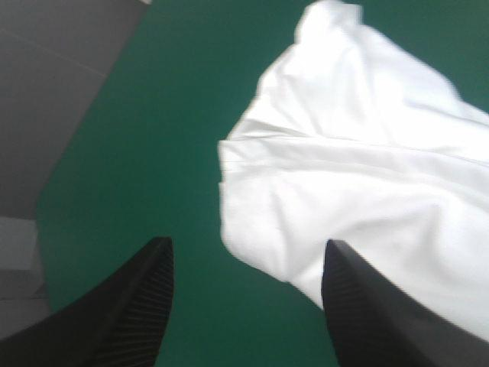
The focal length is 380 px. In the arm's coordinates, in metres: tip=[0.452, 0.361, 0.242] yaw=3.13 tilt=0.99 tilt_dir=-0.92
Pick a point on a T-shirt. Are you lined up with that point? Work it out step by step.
T-shirt: pixel (367, 169)
Going straight down, the gripper lands at: (412, 288)
Gap right in the image ≈ -0.017 m
Gap up in the image ≈ 0.077 m
Image right, in the arm's axes = (cos(yaw), sin(yaw)) = (cos(3.13), sin(3.13)) = (-1.000, 0.012)
Image up, in the arm's axes = (-sin(yaw), cos(yaw)) = (-0.012, -1.000)
Move = gap right × image right + gap up × image up = -0.017 × (-1.000, 0.012) + 0.077 × (-0.012, -1.000) = (0.016, -0.077) m
Goal = tip + move = (0.452, 0.361) + (0.016, -0.077) = (0.468, 0.284) m
Distance to move = √(0.016² + (-0.077)²) = 0.079 m
Lined up (within 0.02 m)? 0.079 ≥ 0.02, so no
